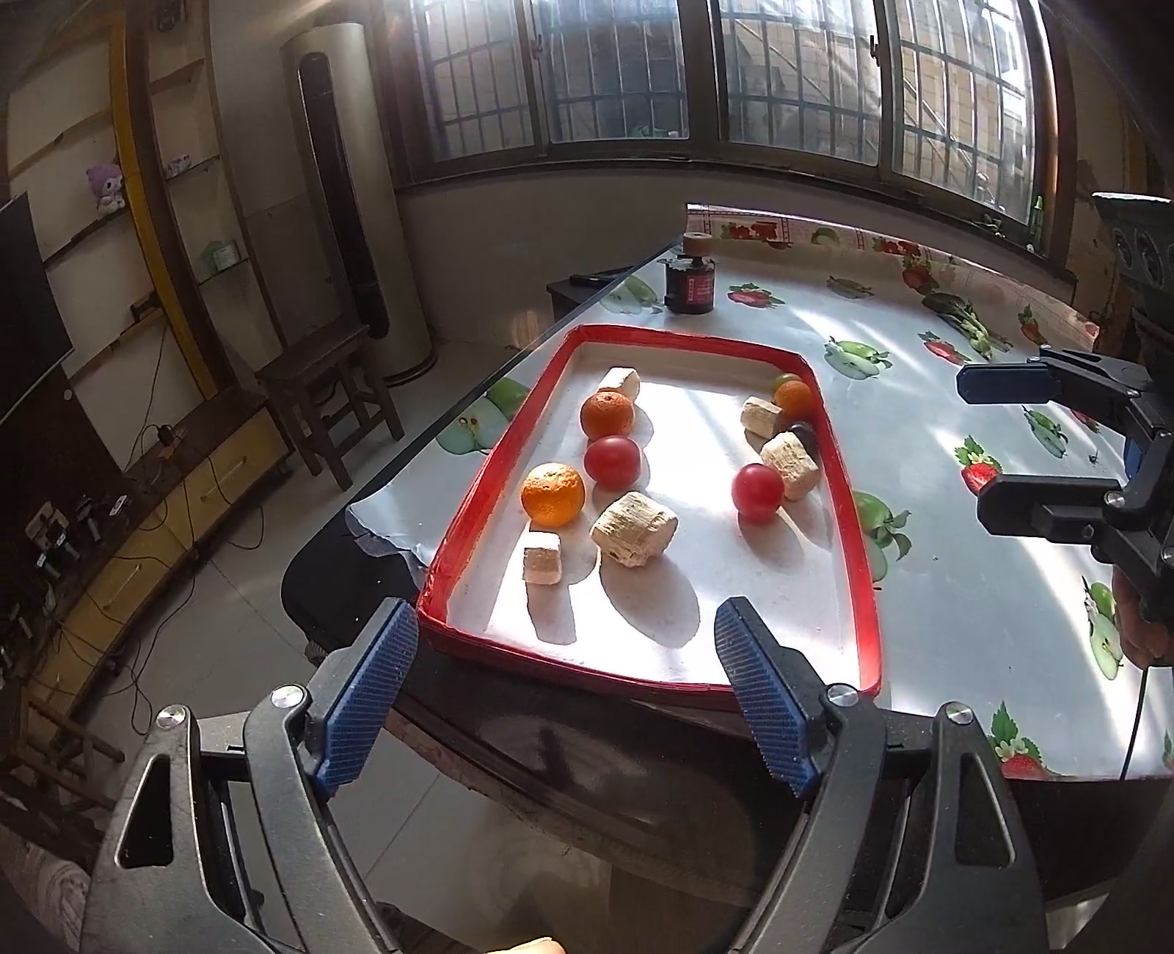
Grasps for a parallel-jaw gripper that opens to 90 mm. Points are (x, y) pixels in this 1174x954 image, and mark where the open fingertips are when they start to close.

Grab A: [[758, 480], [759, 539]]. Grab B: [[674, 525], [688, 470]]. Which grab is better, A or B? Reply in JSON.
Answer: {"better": "A", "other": "misses"}

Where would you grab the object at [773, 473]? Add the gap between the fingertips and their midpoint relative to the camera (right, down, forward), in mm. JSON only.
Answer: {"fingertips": [[709, 500], [795, 511]], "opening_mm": 53, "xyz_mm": [110, 14, 248]}

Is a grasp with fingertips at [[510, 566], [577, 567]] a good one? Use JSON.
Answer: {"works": true}

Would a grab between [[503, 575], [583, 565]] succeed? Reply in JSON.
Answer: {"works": true}

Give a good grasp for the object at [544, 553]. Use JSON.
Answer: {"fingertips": [[506, 569], [582, 569]]}

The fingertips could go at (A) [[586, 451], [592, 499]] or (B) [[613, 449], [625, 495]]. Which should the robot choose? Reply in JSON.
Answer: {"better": "B", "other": "blocked"}

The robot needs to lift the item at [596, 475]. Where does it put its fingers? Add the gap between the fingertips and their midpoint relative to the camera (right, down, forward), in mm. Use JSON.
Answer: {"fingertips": [[566, 467], [657, 467]], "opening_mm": 55, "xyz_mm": [29, -9, 272]}

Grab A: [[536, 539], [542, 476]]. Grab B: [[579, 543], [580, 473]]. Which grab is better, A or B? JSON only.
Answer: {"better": "A", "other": "blocked"}

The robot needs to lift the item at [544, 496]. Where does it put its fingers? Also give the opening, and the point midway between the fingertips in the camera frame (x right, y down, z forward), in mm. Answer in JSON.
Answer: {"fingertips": [[509, 505], [601, 504]], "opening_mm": 52, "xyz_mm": [-5, 13, 252]}

